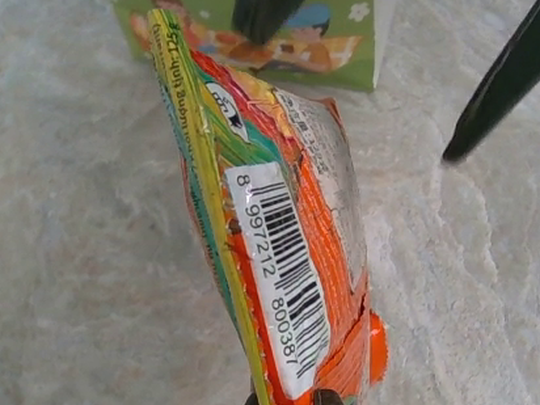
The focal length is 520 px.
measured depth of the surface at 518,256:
0.333 metres
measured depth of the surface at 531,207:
0.347 metres
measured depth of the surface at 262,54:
0.386 metres
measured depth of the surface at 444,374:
0.306 metres
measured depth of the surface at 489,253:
0.336 metres
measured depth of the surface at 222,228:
0.075 metres
